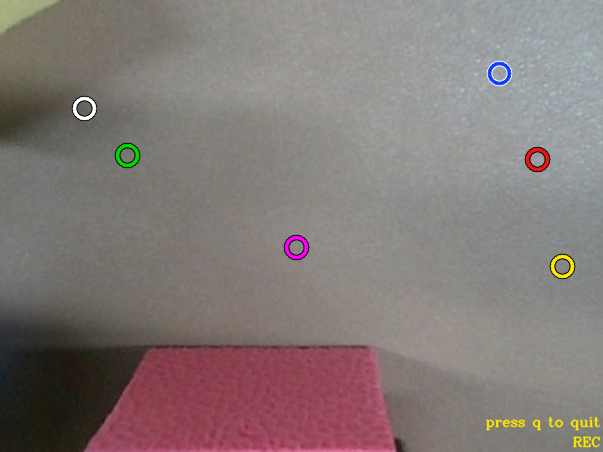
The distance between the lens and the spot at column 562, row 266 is 176 mm.
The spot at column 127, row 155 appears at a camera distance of 172 mm.
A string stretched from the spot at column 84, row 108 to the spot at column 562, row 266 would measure 130 mm.
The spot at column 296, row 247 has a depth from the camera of 175 mm.
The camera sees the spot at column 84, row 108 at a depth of 170 mm.
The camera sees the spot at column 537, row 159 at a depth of 172 mm.
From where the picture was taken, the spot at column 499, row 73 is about 168 mm away.
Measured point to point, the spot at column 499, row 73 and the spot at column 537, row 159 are 24 mm apart.
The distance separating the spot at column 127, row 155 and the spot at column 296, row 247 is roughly 49 mm.
